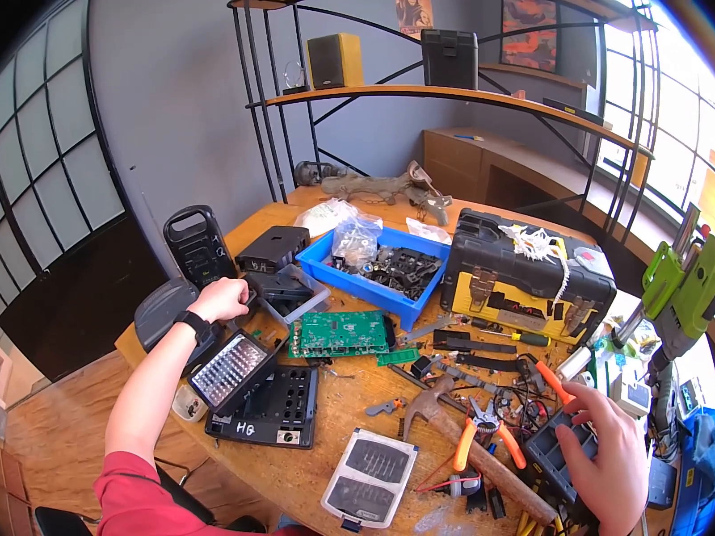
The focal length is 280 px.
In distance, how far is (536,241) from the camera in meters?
0.436

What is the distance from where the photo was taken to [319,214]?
2.749 ft

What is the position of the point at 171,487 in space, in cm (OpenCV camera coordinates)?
(-55.6, 62.8, 47.2)

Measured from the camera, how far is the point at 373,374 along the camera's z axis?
0.465m

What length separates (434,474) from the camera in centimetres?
31.5

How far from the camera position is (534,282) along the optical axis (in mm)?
415

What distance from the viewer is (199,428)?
384mm

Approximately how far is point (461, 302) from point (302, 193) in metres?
1.062

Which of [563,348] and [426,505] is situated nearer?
[426,505]

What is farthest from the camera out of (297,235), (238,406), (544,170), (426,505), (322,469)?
(544,170)

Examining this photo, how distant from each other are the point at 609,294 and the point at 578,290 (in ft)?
0.231

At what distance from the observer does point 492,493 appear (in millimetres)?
264

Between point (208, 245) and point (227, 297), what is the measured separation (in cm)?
26.3

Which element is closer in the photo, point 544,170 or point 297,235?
point 297,235

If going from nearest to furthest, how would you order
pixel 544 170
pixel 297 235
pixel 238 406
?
pixel 238 406
pixel 297 235
pixel 544 170

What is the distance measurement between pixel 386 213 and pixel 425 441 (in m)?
0.891

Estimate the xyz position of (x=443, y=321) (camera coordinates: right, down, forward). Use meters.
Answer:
(0.181, 0.109, 0.549)

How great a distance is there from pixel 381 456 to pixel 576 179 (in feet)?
4.989

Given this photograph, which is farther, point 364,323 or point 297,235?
point 297,235

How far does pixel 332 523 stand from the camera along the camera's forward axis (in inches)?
10.49

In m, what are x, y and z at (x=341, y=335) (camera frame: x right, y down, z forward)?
(-0.029, 0.116, 0.469)

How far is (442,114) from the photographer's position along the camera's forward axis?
6.321 feet

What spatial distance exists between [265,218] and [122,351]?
0.647 m
